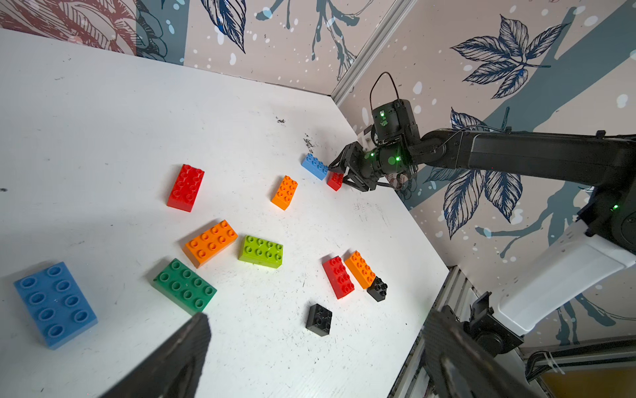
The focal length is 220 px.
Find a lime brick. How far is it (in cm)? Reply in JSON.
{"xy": [262, 251], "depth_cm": 34.3}
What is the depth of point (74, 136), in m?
0.295
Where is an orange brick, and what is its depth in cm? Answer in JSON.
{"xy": [211, 241], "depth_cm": 30.6}
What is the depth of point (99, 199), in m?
0.275
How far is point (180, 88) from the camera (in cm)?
44.7
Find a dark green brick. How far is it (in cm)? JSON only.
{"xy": [184, 286], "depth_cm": 26.2}
